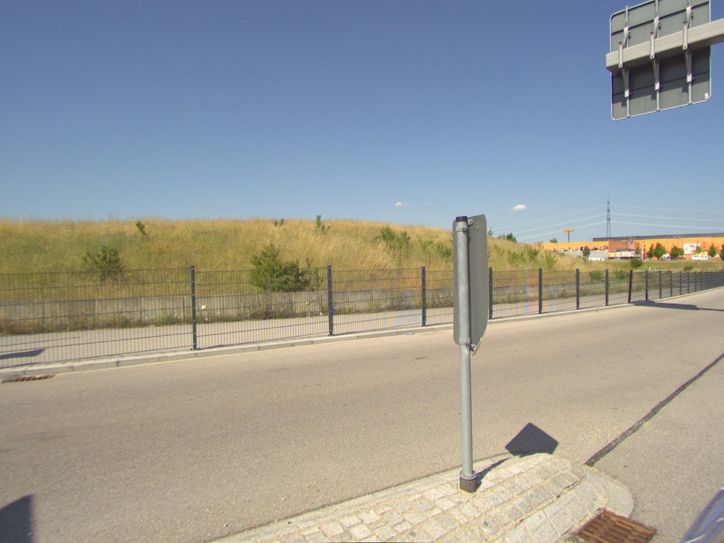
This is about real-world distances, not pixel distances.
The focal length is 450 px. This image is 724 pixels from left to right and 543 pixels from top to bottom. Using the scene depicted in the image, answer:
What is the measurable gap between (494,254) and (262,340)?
26.4m

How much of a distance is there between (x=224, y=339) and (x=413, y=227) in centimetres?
2798

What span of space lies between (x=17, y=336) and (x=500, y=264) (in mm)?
28138

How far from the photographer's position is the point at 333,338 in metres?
8.46

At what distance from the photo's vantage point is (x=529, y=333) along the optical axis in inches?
385

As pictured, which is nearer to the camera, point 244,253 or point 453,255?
point 244,253

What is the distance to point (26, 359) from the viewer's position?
7.20 meters

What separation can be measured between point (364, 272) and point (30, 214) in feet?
54.8

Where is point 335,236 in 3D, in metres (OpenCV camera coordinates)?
(-1.51, -1.92, 25.65)

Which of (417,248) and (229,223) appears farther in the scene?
(417,248)

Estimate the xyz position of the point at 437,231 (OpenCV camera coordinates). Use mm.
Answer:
(6637, -3402, 39174)

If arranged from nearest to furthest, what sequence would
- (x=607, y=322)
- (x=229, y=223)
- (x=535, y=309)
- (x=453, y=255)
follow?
(x=607, y=322), (x=535, y=309), (x=229, y=223), (x=453, y=255)

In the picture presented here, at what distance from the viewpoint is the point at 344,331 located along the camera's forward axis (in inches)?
388

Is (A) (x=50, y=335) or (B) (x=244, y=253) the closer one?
(A) (x=50, y=335)

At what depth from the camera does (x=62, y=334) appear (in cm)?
995

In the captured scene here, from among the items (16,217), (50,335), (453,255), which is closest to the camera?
(50,335)

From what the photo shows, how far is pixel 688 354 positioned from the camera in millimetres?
7591

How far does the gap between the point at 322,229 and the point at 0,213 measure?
51.7 ft

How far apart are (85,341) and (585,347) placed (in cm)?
946

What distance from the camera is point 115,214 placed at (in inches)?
953

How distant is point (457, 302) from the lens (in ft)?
58.4

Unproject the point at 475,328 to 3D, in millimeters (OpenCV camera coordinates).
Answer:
(2626, 1273, 10340)

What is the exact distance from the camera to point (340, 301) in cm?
1450
